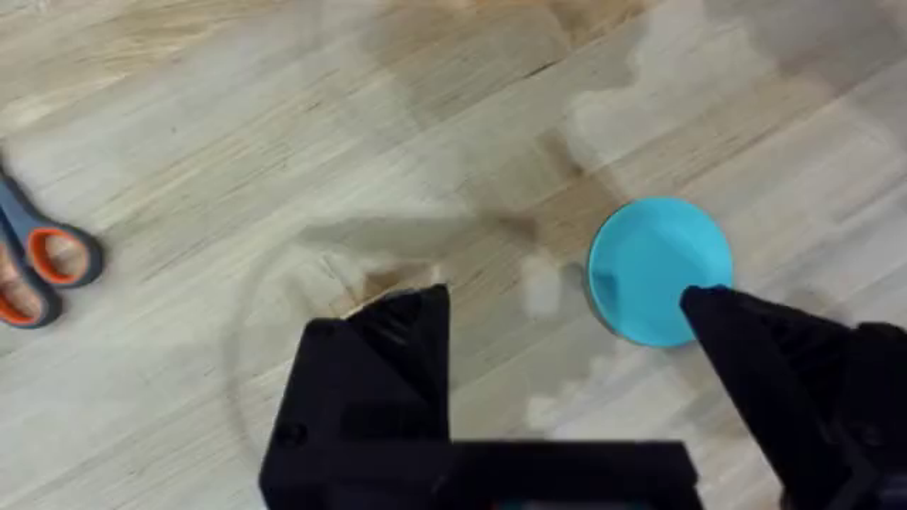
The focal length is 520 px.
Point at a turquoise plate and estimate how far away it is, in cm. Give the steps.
Location: (655, 267)
Opposite edges: (612, 332), (700, 208)
Size in the image = √((700 - 612)² + (332 - 208)²) = 152 px
Actual size ≈ 11.9 cm
Distance = focal length × actual size / size in the image = 520 × 11.9 / 152 = 40.7 cm
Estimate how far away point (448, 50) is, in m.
0.398
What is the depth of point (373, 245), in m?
0.387
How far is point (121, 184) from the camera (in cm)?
37.3
